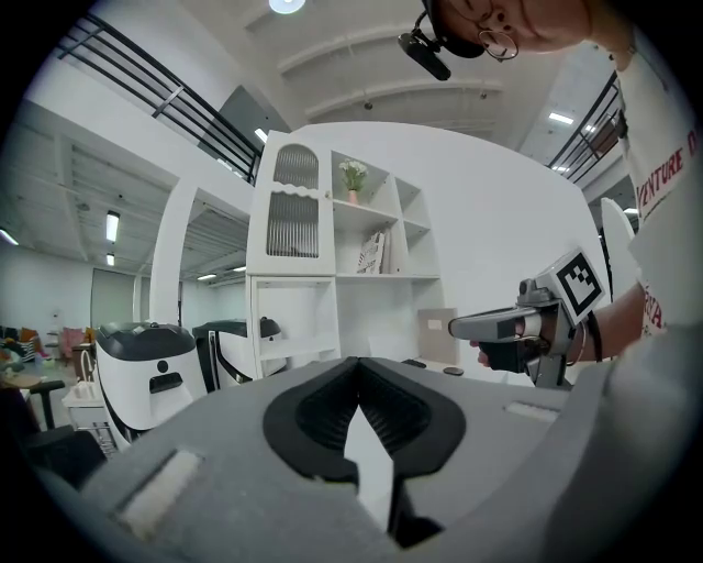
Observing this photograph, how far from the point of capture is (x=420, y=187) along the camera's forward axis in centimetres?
105.3

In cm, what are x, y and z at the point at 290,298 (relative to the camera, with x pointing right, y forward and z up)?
(-56.9, 144.6, -18.2)

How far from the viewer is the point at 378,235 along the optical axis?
2.820ft

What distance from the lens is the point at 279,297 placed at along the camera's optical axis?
4.882ft

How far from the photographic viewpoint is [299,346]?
0.549 meters

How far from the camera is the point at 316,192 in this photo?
24.03 inches

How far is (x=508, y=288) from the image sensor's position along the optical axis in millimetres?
697

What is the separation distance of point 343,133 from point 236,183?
1435 mm

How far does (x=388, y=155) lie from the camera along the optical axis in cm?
124.6

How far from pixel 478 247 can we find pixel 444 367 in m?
0.696

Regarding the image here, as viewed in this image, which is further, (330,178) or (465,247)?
(465,247)

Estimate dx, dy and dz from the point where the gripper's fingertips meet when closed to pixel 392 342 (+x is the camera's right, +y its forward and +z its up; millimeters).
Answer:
(231, 843, -335)

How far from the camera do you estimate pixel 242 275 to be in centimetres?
445.2

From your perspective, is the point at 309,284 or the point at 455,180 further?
the point at 455,180

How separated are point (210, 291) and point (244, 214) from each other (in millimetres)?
5111

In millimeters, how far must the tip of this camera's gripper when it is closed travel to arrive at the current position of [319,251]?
509

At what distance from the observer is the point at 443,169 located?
3.147 feet

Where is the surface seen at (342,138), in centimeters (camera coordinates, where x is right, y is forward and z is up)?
(-12.8, 157.5, 162.0)

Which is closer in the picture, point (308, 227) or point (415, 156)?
point (308, 227)

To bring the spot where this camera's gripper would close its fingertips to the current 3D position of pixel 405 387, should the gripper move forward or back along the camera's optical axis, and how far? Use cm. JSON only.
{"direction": "back", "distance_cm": 4.4}

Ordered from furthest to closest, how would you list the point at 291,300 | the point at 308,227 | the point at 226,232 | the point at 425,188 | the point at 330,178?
the point at 226,232
the point at 291,300
the point at 425,188
the point at 330,178
the point at 308,227

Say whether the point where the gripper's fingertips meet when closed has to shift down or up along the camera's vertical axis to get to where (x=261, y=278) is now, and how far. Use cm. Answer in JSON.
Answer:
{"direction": "up", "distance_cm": 5.3}

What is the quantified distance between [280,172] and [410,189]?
847 millimetres

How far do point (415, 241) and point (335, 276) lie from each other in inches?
28.66

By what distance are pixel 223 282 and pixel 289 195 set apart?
6065mm

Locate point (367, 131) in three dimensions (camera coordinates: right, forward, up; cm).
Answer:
(15.2, 143.2, 157.7)

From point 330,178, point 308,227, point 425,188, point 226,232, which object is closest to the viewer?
point 308,227
